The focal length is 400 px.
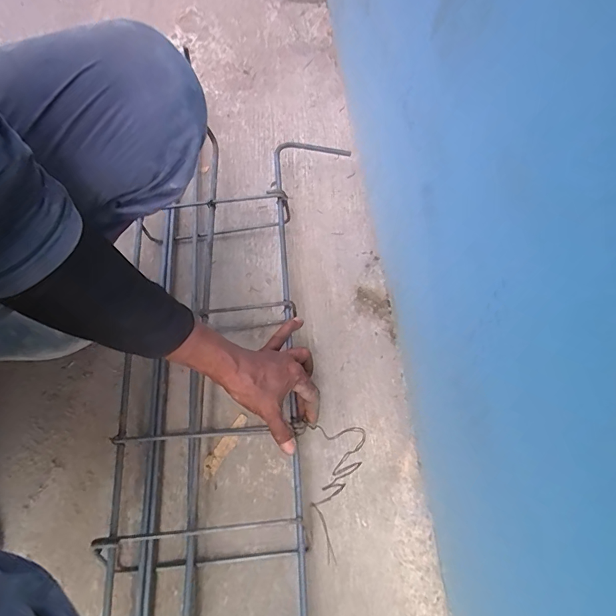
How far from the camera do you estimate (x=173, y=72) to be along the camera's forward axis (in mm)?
347

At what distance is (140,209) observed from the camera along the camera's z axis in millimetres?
398

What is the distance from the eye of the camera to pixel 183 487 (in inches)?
20.92

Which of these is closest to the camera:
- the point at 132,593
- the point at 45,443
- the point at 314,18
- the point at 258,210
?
the point at 132,593

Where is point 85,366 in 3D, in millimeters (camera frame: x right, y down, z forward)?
(-331, 88, 594)

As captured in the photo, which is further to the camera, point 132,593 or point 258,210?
point 258,210

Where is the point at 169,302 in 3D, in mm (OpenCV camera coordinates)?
(-141, -6, 408)

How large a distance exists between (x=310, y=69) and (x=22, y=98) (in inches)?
25.72

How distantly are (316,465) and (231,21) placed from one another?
0.938 meters

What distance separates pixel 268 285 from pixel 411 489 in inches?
14.07

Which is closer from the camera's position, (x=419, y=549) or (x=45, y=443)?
(x=419, y=549)

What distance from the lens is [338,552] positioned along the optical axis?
49.2 cm

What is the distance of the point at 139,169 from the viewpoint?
0.375 m

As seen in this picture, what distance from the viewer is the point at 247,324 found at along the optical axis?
2.018ft

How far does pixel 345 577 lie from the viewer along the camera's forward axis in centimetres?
48.2

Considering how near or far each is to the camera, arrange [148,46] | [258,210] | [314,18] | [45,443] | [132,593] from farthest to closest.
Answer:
1. [314,18]
2. [258,210]
3. [45,443]
4. [132,593]
5. [148,46]

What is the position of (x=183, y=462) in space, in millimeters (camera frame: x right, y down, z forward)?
(-168, 209, 539)

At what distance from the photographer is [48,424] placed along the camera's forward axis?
0.553m

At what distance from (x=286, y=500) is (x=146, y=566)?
0.610 ft

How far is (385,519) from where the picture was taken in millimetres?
506

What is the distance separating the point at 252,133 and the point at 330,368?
48.6cm

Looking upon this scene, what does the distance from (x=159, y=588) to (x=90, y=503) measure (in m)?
0.139
